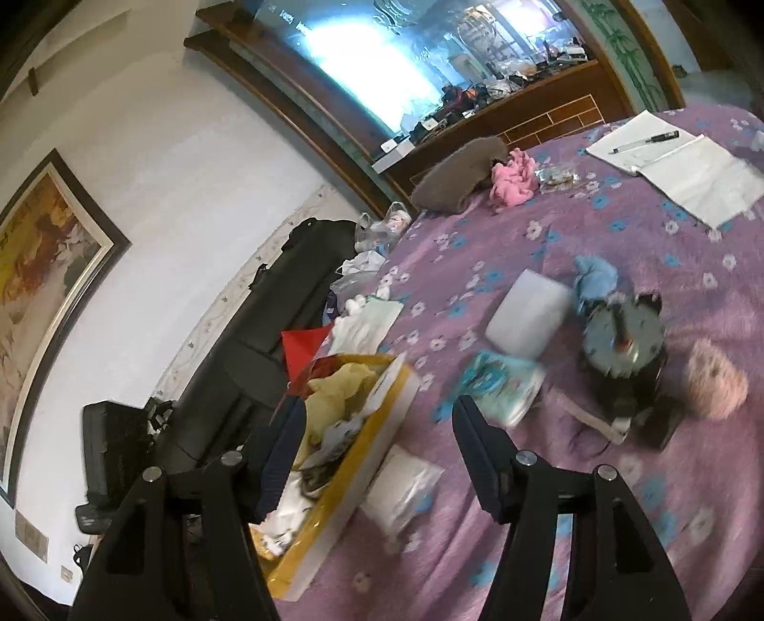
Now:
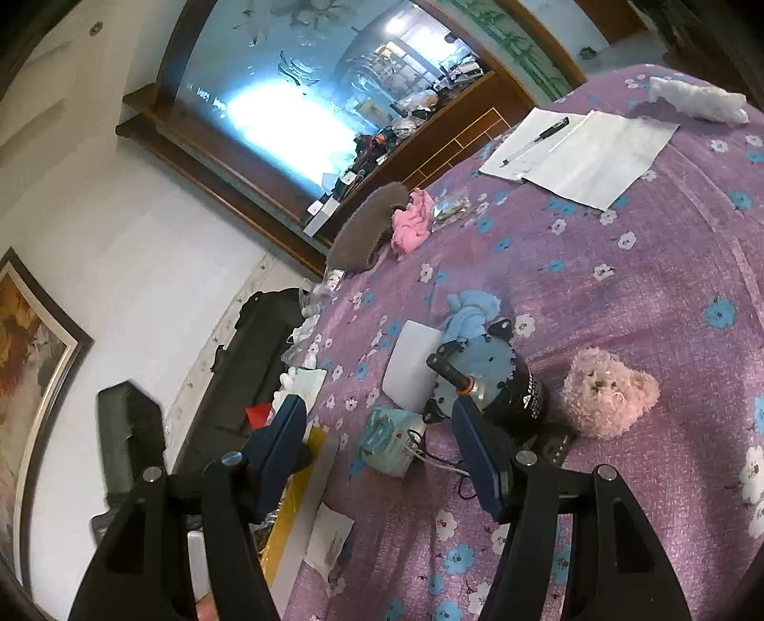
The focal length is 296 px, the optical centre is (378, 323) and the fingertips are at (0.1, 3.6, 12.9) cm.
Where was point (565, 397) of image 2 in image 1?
[689, 375]
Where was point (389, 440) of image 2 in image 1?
[505, 386]
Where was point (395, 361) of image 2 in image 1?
[508, 307]
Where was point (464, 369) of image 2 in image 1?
[627, 326]
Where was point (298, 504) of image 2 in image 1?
[371, 442]
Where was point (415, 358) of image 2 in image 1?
[536, 307]
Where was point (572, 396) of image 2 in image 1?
[696, 376]
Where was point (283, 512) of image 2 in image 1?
[355, 451]
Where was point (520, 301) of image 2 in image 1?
[639, 282]
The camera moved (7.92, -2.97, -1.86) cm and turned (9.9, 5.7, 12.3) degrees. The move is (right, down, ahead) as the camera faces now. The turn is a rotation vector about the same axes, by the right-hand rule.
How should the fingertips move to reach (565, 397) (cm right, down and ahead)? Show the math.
In image 1: (689, 375)
Lens distortion: too large to triangulate
Depth ≈ 12.9 cm
Right of the camera ≈ 9.8 cm
Down from the camera ≈ 3.9 cm
Offset = (right, down, depth) − fingertips = (9.8, 3.9, 12.9) − (0.1, 3.6, 12.9) = (9.7, 0.3, 0.0) cm
Is that point where the fingertips would close? no
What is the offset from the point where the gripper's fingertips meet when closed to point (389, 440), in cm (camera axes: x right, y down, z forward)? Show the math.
In image 1: (505, 386)
Lens distortion: too large to triangulate
Depth ≈ 22.4 cm
Right of the camera ≈ 0.9 cm
Down from the camera ≈ 9.4 cm
Offset = (right, down, depth) − fingertips = (0.9, 9.4, 22.4) − (0.1, 3.6, 12.9) = (0.8, 5.8, 9.5) cm
Is that point where the fingertips would close? no
